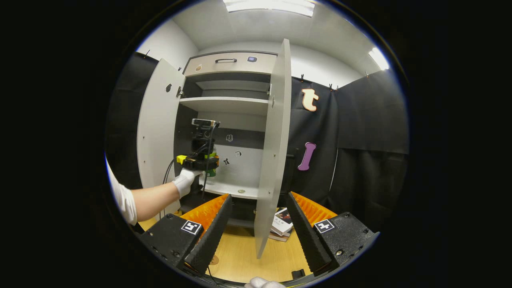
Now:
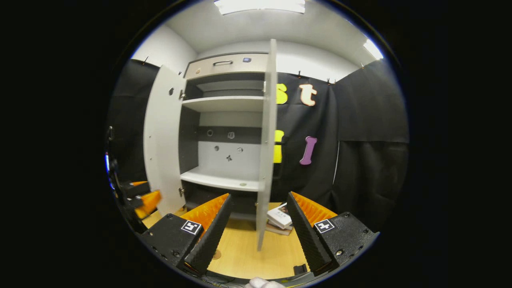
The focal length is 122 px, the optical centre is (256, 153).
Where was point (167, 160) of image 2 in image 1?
[161, 162]
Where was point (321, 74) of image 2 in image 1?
[323, 79]
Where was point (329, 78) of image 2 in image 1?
[332, 84]
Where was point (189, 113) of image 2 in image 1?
[186, 112]
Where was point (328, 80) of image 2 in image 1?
[330, 86]
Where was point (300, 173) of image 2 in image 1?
[297, 179]
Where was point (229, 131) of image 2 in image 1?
[228, 133]
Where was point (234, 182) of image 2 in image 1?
[232, 188]
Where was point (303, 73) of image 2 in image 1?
[305, 77]
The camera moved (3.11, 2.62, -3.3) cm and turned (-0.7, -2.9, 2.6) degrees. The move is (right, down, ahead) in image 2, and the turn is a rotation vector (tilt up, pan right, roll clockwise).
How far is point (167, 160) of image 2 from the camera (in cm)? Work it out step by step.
Match in image 1: (161, 162)
Lens distortion: too large to triangulate
Depth ≈ 48.1 cm
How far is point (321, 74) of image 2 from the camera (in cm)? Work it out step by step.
Match in image 1: (323, 79)
Lens distortion: too large to triangulate
Depth ≈ 94.1 cm
